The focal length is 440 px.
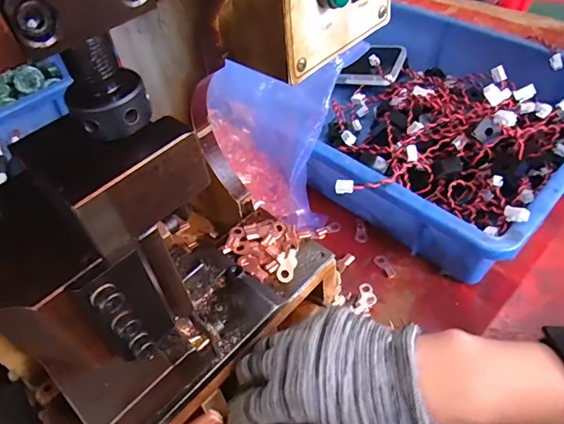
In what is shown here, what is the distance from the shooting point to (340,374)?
23.9 cm

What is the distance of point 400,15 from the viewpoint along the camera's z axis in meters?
0.564

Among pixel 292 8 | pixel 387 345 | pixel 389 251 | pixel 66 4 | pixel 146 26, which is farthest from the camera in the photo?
pixel 389 251

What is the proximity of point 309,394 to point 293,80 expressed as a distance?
17.4 centimetres

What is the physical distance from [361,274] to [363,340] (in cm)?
13.2

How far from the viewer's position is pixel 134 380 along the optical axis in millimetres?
234

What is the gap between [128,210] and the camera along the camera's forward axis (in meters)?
0.163

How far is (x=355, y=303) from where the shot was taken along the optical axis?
361mm

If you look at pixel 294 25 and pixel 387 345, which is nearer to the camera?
pixel 294 25

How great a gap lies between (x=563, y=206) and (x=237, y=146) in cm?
32.3

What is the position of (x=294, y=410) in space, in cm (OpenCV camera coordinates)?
(0.7, 10.8, 23.6)

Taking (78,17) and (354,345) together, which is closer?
(78,17)

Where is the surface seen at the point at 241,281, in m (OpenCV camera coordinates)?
(-0.029, 0.049, 0.309)

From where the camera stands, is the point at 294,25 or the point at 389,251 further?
the point at 389,251

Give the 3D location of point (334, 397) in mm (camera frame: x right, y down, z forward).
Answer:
(28, 99, 233)

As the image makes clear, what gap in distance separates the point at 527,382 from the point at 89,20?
26.3cm

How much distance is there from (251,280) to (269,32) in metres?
0.165

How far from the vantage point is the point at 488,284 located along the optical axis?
0.370 metres

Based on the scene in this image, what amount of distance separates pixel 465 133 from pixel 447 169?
4.5 centimetres

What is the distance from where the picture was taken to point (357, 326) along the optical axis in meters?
0.266

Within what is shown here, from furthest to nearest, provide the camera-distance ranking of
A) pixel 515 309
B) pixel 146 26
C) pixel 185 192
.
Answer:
pixel 515 309
pixel 146 26
pixel 185 192

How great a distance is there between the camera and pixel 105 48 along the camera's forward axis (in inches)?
6.03

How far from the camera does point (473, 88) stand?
0.515 m
